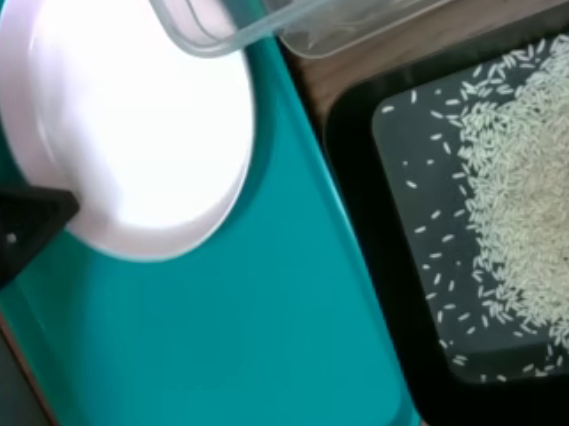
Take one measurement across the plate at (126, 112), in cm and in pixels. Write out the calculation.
Physical size: about 18.4 cm
Edge pixels: (5, 4), (230, 210)
Size in the image = sqrt((230 - 5)^2 + (210 - 4)^2) = 305 px
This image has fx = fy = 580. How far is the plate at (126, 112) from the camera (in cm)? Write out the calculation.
Depth = focal length * physical size / size in the image = 580 * 18.4 / 305 = 35.0 cm
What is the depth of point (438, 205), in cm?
29.9
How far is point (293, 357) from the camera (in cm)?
36.6
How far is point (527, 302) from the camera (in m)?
0.298
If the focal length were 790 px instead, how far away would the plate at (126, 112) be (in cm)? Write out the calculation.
Depth = focal length * physical size / size in the image = 790 * 18.4 / 305 = 47.7 cm
